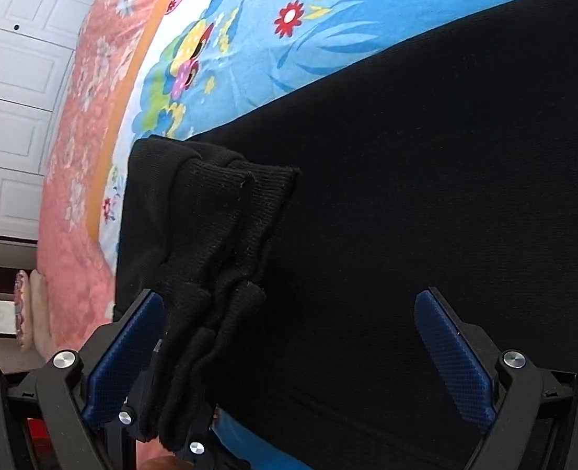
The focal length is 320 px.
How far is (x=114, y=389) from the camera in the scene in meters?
0.070

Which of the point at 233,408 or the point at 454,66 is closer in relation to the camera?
the point at 454,66

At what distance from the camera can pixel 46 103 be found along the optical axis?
141.9cm

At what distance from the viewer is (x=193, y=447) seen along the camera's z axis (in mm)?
128

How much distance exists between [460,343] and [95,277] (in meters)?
0.663

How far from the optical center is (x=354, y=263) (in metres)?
0.159

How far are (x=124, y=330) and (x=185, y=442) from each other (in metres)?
0.089

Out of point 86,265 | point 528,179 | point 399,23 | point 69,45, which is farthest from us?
point 69,45

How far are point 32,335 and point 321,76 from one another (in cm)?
167.4

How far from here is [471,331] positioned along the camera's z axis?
8.2cm

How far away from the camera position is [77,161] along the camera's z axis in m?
0.830

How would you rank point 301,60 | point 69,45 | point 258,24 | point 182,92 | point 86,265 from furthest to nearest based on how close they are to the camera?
point 69,45 > point 86,265 > point 182,92 > point 258,24 > point 301,60

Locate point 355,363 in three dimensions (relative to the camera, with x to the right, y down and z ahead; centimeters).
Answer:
(3.5, 6.8, 15.7)

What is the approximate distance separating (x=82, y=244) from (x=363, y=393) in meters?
0.768

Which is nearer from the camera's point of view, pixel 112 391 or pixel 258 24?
pixel 112 391

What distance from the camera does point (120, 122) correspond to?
0.505 m

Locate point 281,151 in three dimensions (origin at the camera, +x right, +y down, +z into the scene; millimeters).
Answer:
(-4, -50, 190)

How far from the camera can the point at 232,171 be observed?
0.472 feet

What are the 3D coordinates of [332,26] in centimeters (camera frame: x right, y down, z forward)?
(3.1, -14.5, 19.0)

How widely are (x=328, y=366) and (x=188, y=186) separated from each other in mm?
121

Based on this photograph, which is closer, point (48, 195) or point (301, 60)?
point (301, 60)

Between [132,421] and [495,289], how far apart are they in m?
0.177

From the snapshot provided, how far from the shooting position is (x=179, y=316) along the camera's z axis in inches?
5.61
